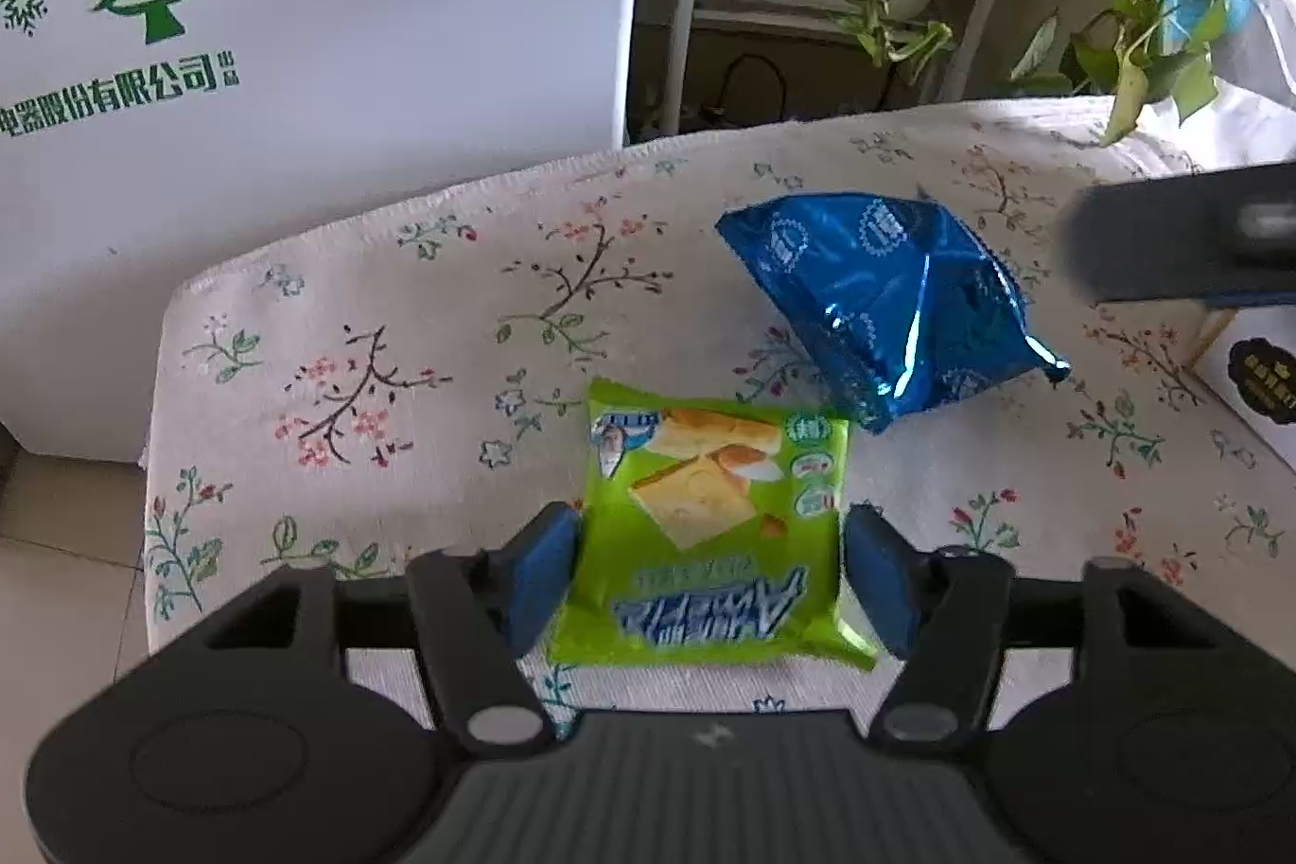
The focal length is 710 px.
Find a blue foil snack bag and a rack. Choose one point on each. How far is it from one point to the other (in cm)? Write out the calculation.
Blue foil snack bag: at (882, 310), depth ≈ 17.9 cm
Rack: at (687, 15), depth ≈ 48.1 cm
Gap in the image plane ≈ 24.5 cm
Depth gap = 48.1 − 17.9 = 30.2 cm
Straight-line distance = √(gap in the image plane² + depth gap²) = √(24.5² + 30.2²) = 38.9 cm
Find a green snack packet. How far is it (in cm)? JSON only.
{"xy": [710, 528], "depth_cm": 12.9}
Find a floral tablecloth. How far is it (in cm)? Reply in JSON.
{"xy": [390, 331], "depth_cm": 20.6}
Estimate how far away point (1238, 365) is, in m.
0.214
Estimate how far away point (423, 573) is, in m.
0.089
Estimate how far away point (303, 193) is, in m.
0.259
